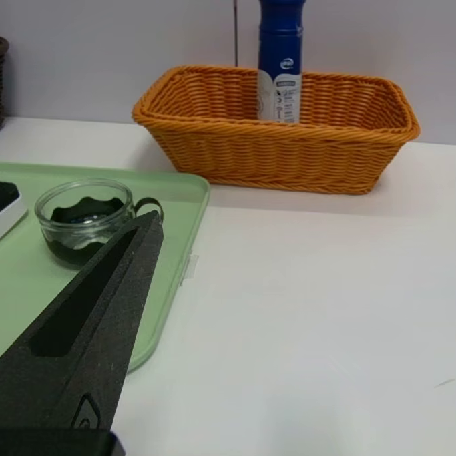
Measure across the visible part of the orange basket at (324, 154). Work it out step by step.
Actual span ≈ 27.2 cm
Opposite edges: (135, 121), (413, 138)
Span in pixels = sqrt((413 - 135)^2 + (138 - 121)^2) = 279 px
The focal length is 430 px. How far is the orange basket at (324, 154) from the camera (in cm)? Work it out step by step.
Distance from the camera = focal length * actual span / span in pixels = 430 * 27.2 / 279 = 41.9 cm
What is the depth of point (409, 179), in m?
0.533
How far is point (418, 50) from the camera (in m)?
0.551
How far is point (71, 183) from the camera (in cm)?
38.5
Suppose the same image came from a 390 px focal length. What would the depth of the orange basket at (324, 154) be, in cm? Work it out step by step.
Distance from the camera = focal length * actual span / span in pixels = 390 * 27.2 / 279 = 38.0 cm
